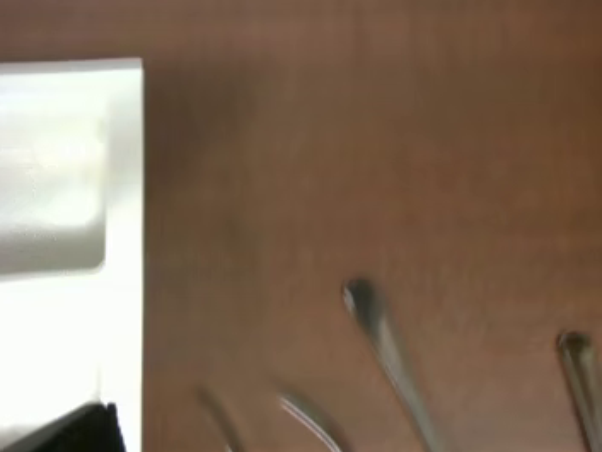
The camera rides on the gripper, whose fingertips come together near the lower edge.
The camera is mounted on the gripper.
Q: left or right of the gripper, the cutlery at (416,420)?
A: Easy: right.
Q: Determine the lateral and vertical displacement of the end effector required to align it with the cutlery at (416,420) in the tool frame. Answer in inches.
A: You'd move 0.8 in to the right and 6.1 in down.
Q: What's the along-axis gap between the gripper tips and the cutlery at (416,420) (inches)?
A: 6.6 in along the approach axis.
